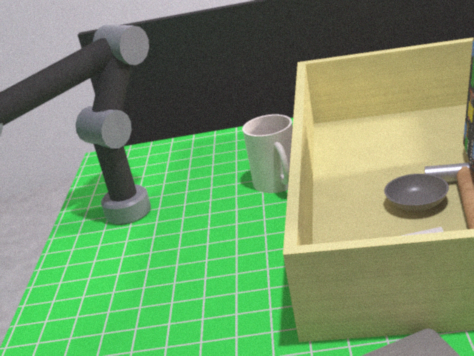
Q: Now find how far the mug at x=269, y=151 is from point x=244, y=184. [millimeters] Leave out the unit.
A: 99
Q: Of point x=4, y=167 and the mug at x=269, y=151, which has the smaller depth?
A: mug at x=269, y=151
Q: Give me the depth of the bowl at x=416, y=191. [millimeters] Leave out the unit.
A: 1013
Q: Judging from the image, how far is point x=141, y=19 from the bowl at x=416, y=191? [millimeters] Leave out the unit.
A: 2407
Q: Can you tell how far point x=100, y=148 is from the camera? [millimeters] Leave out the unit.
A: 1055
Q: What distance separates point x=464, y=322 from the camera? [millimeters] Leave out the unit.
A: 755
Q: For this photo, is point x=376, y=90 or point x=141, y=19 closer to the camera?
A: point x=376, y=90
